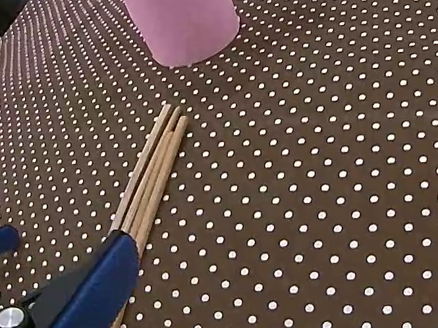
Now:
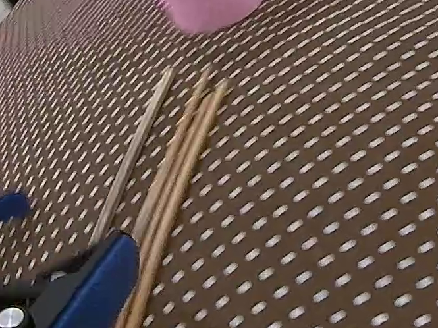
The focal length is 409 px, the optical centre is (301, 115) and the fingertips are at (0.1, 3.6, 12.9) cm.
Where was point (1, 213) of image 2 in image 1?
out of view
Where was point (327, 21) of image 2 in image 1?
[302, 50]
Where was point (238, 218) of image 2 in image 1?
[214, 249]
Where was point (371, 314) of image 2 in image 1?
[358, 323]
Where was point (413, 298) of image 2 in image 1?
[397, 307]
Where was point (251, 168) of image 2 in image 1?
[225, 201]
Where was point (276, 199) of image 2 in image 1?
[250, 229]
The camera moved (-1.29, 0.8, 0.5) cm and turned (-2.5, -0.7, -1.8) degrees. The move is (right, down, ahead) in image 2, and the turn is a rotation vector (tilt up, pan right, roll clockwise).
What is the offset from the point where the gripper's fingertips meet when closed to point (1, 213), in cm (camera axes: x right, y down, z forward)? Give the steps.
In image 1: out of view, so can't triangulate
Depth by eye ≈ 19.1 cm
Right of the camera ≈ -18.1 cm
Down from the camera ≈ 5.9 cm
Offset = (right, down, depth) - fingertips = (-18.1, 5.9, 19.1) - (0.1, 3.6, 12.9) = (-18.2, 2.3, 6.2) cm
Between the fingers? no
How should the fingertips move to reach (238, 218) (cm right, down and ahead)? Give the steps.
In image 1: (214, 249)
Lens distortion: too large to triangulate
Depth by eye ≈ 19.1 cm
Right of the camera ≈ -3.0 cm
Down from the camera ≈ 5.0 cm
Offset = (right, down, depth) - fingertips = (-3.0, 5.0, 19.1) - (0.1, 3.6, 12.9) = (-3.1, 1.4, 6.2) cm
Between the fingers? no
